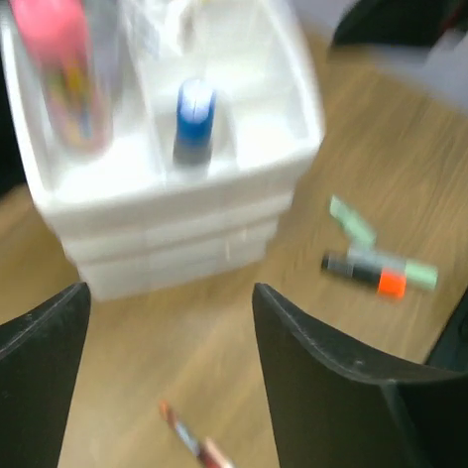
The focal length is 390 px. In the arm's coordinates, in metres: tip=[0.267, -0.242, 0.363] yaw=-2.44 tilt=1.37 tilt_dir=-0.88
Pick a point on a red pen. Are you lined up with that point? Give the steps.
Red pen: at (214, 461)
Going straight down, the gripper lands at: (175, 398)
Error right in the picture ≈ 0.043 m
Error up in the picture ≈ -0.065 m
Picture right, in the arm's axes = (cos(yaw), sin(yaw)) = (cos(-2.44), sin(-2.44)) = (-0.764, -0.645)
Picture up, in the arm's axes = (-sin(yaw), cos(yaw)) = (0.645, -0.764)
Move = error right × picture right + error up × picture up = 0.043 × (-0.764, -0.645) + (-0.065) × (0.645, -0.764) = (-0.075, 0.022) m
Target = tip + move = (0.267, -0.242) + (-0.075, 0.022) = (0.192, -0.220) m
Length of the move = √((-0.075)² + 0.022²) = 0.078 m
Lined up (within 0.02 m)? 0.078 ≥ 0.02, so no
